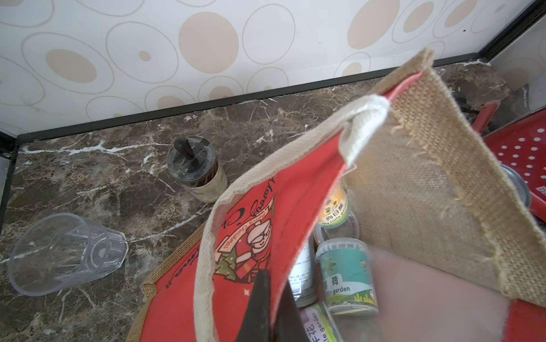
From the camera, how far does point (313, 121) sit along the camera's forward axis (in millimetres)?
416

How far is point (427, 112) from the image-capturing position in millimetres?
100

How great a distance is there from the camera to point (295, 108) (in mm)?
426

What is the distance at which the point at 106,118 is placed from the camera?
1.337ft

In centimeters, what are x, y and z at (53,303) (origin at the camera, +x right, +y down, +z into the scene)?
(-31.6, 18.0, 27.7)

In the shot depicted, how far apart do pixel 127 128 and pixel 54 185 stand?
0.485 ft

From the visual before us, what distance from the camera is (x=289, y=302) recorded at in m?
0.07

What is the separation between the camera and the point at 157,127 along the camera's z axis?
15.27 inches

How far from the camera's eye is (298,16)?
0.34 meters

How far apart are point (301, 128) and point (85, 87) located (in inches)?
16.15

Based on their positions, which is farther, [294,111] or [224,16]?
[294,111]

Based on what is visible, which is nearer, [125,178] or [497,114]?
[125,178]

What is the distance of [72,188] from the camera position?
1.100 ft

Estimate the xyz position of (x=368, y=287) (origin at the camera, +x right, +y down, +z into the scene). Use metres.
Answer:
(0.110, 0.123, 0.215)

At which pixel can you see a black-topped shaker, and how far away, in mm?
(194,168), 244 mm

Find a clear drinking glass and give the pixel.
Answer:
[65,252]

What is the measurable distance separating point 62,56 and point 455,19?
2.564 feet

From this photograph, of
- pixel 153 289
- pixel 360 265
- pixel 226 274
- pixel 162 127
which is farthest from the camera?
pixel 162 127

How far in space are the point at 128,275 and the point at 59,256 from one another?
3.45 inches
